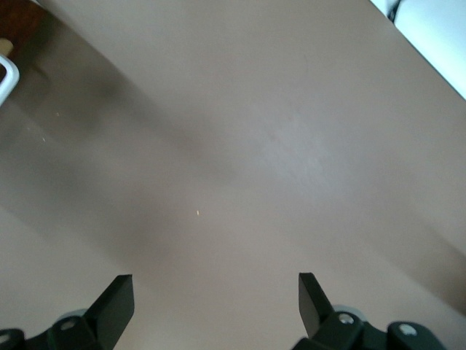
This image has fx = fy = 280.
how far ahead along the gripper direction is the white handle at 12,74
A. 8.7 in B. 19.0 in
A

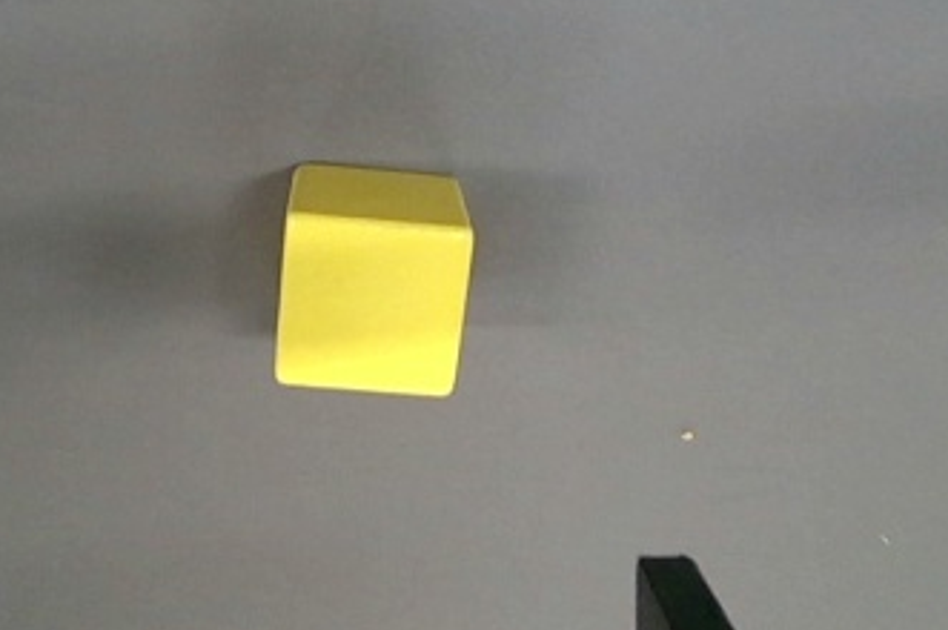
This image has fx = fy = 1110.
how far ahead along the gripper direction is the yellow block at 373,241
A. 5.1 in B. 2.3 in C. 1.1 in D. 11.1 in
A

